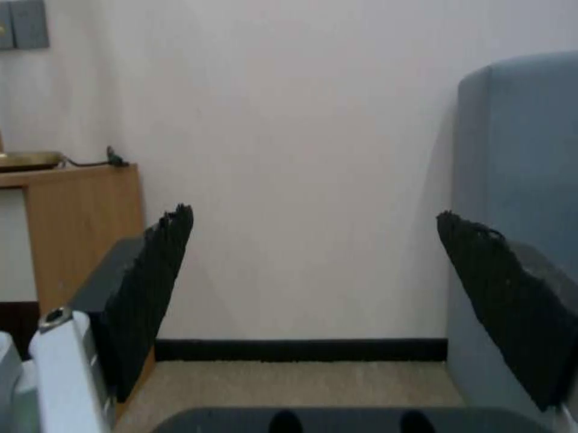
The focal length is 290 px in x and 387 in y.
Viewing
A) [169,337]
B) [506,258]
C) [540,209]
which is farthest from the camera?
[169,337]

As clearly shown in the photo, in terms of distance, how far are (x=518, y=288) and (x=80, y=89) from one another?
1.00 metres

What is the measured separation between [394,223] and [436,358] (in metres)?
0.32

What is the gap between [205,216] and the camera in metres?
0.82

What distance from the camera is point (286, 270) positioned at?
2.690 feet

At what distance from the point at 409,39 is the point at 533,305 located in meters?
0.78

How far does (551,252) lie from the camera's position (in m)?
0.57

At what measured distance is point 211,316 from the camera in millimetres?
849

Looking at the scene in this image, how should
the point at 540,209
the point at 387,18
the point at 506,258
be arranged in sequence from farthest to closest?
the point at 387,18
the point at 540,209
the point at 506,258

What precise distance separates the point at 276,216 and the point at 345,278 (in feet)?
0.76

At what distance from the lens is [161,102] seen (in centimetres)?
78.7

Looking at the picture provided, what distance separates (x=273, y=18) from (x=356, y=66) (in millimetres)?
232

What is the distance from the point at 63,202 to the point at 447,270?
0.90 m

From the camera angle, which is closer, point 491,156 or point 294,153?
point 491,156

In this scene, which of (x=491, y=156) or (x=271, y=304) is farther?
(x=271, y=304)

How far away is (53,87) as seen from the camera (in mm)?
799

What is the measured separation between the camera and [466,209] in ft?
2.23

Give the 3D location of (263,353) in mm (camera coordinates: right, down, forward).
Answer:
(-74, 296, 844)

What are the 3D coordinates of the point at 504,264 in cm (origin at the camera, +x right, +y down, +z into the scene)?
(6.4, 1.0, 8.5)

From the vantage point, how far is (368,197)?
78.2 centimetres

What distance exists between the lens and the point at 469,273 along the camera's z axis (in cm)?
10.0

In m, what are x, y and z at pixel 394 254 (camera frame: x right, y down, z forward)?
(0.286, 0.074, 0.795)

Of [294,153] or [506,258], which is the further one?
[294,153]
